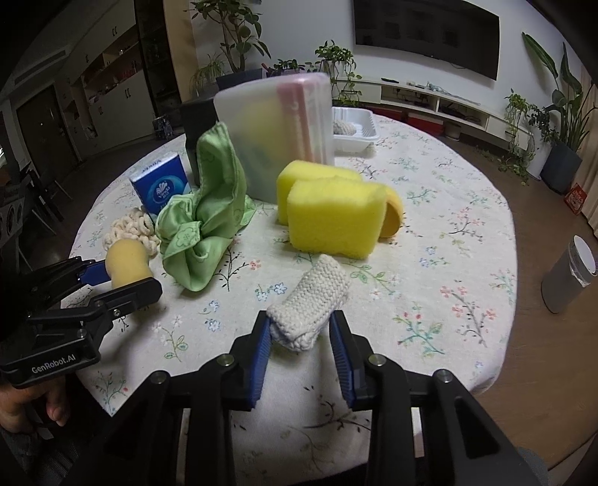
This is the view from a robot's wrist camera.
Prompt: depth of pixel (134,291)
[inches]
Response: about 4.7 inches

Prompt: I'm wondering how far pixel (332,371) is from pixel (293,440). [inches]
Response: about 1.9 inches

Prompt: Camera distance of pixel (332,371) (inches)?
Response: about 4.9 inches

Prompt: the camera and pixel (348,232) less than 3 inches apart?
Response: nope

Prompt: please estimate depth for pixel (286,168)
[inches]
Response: about 6.8 inches

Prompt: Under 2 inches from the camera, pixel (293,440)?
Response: nope

